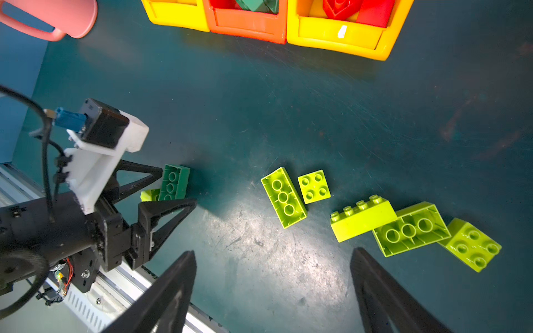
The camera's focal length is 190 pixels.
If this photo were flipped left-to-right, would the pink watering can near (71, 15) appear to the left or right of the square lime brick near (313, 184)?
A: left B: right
B

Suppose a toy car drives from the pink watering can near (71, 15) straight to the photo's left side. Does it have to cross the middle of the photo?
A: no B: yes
A

